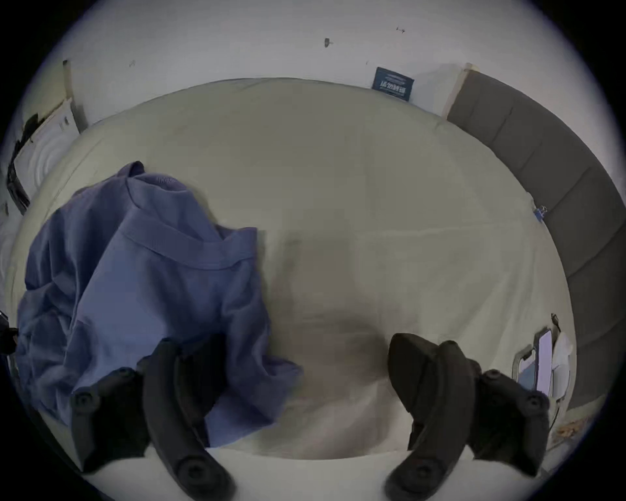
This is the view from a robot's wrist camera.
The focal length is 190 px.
The camera is separated from the spot at pixel (408,281) by 119 millimetres.
The difference in camera distance, the spot at pixel (378,120) minus the spot at pixel (414,220), is 127 millimetres.
Measured point to point, the spot at pixel (408,281) and the spot at pixel (369,218) are 58 millimetres apart.
The spot at pixel (376,361) appears at a camera distance of 92 millimetres.
The spot at pixel (433,314) lies at roughly 108 millimetres from the camera.
The spot at pixel (414,220) and the spot at pixel (376,361) are 120 millimetres apart.
